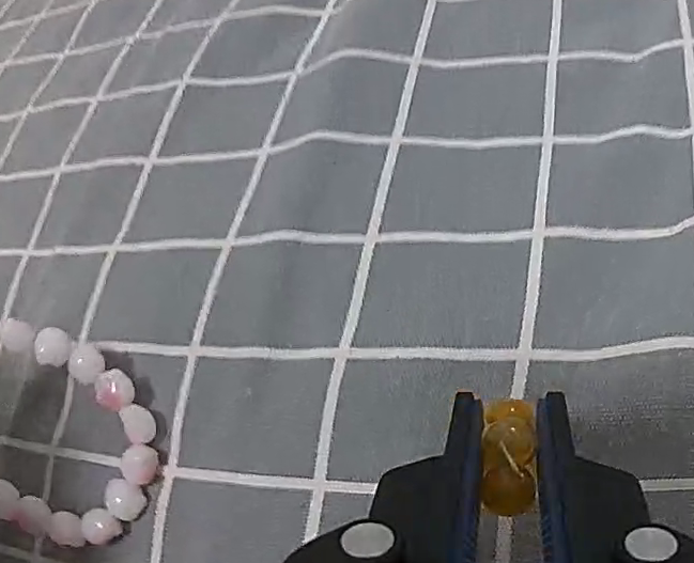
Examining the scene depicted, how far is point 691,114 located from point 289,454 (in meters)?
0.160

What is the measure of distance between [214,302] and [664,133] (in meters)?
0.151

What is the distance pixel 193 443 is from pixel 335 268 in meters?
0.067

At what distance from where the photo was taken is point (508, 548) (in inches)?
5.79

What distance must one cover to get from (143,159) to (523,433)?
18.9 centimetres

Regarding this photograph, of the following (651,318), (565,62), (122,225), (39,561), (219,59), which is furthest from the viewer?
(219,59)

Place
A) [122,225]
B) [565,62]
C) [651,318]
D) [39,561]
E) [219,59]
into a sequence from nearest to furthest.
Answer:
[651,318]
[39,561]
[565,62]
[122,225]
[219,59]

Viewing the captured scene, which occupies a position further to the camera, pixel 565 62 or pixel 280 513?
pixel 565 62

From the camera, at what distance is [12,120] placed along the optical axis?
11.57 inches

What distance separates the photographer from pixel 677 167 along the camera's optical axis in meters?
0.177

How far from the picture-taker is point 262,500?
172 millimetres

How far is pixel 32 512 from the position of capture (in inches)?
7.41

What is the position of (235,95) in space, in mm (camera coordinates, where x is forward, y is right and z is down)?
(246, -45, -70)

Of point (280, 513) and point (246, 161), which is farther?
point (246, 161)

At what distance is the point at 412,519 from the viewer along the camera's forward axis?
3.19 inches

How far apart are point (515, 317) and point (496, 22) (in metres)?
0.119

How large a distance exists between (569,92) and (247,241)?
0.381 feet

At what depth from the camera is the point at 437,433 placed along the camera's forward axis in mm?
165

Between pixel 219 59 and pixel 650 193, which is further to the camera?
pixel 219 59

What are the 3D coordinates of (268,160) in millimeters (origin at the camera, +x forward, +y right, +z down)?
(225, -28, -41)

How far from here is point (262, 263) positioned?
0.206 meters

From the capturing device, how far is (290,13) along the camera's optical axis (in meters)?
0.260

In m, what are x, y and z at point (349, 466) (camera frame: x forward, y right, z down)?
(0.169, -0.001, 0.048)
